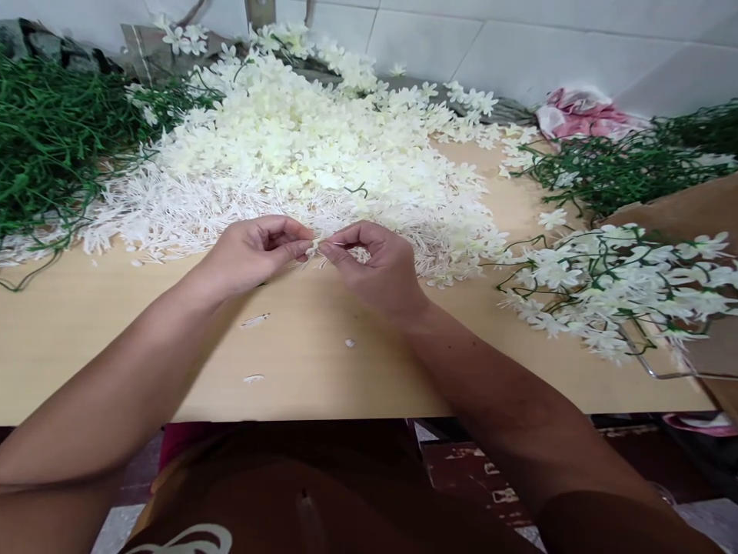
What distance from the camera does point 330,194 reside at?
11.85 inches

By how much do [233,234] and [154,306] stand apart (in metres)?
0.089

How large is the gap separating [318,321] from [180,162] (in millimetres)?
295

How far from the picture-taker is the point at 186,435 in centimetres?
28.0

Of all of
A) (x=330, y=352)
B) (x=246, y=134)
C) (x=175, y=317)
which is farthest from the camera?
(x=246, y=134)

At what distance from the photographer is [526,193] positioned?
1.415ft

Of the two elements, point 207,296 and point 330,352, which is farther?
point 330,352

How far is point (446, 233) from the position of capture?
0.323 meters

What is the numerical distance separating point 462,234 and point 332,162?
202mm

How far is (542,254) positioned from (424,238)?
0.140 meters

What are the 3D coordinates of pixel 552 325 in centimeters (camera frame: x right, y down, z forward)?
(19.1, 6.9, 31.3)

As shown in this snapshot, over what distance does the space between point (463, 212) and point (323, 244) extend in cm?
23.5

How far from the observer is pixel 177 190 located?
24.3 centimetres

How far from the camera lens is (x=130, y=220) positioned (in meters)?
0.221

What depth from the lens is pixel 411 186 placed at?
32.2cm

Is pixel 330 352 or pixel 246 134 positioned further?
pixel 246 134

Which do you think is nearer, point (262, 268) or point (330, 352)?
point (262, 268)

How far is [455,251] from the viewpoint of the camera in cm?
32.0

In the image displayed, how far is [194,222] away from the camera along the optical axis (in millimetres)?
244

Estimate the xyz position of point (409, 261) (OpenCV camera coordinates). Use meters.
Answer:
(0.029, -0.015, 0.196)

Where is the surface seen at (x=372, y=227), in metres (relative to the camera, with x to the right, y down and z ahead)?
(0.002, -0.052, 0.198)

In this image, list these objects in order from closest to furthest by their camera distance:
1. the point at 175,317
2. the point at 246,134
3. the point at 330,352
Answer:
the point at 175,317 < the point at 330,352 < the point at 246,134

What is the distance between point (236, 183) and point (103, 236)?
0.170 meters
